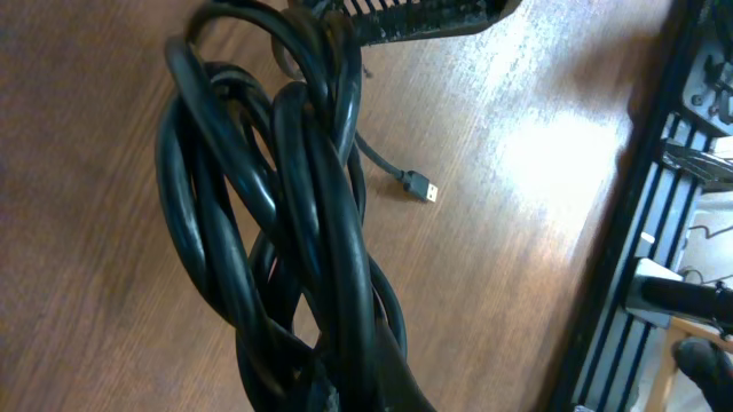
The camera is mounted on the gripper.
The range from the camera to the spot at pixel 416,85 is 27.4 cm.
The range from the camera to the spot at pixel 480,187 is 28.7 cm.
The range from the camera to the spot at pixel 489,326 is 28.8 cm.
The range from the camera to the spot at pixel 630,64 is 32.6 cm.
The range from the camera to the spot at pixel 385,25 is 14.3 cm.
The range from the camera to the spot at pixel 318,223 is 7.7 cm.
